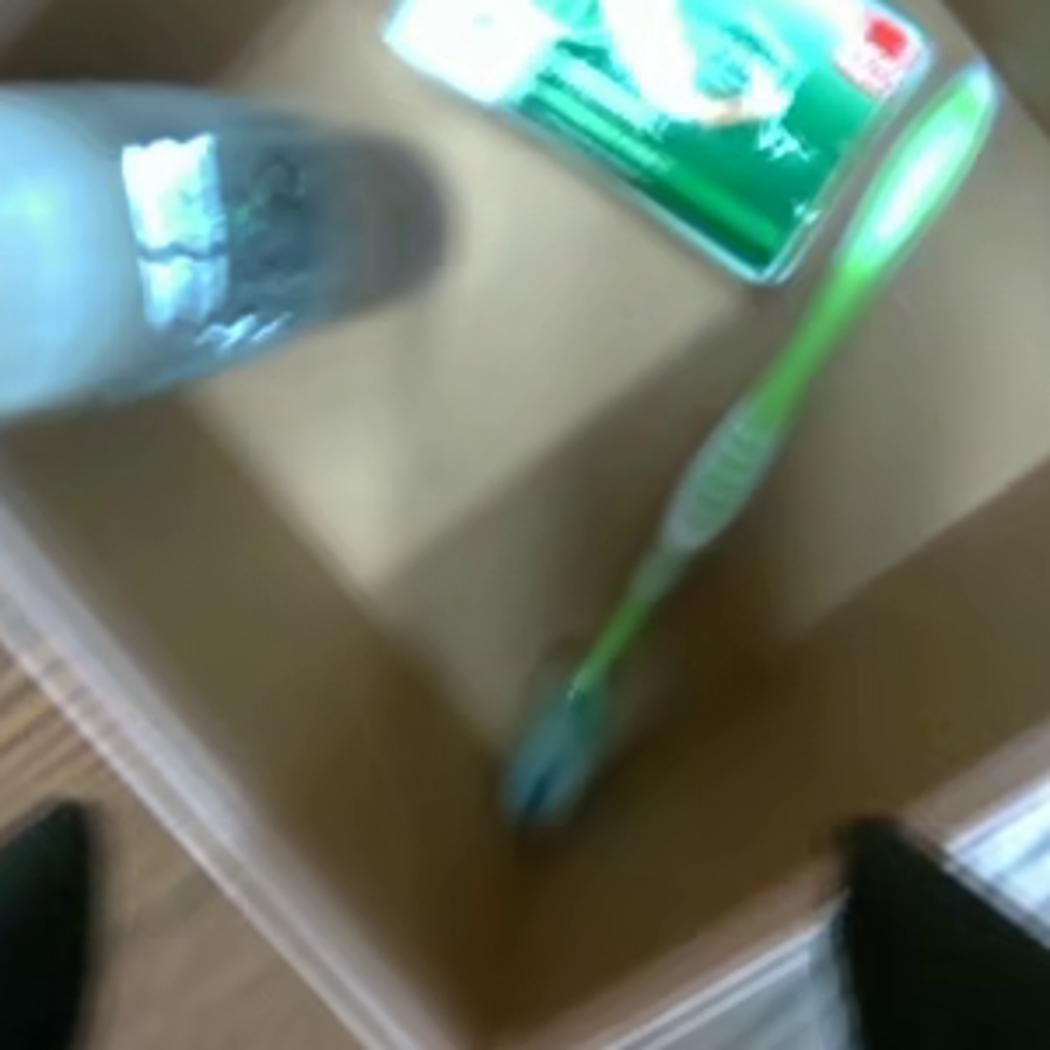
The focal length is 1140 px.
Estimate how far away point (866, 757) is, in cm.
19.3
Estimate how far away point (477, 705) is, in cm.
28.2
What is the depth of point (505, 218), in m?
0.256
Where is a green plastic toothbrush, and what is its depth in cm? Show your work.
Location: (736, 467)
Edges: (516, 820), (984, 64)
Apparent size = √((984 − 516)² + (820 − 64)²) = 889 px
True size ≈ 19.6 cm
Depth = focal length × true size ÷ apparent size = 1140 × 19.6 ÷ 889 = 25.1 cm
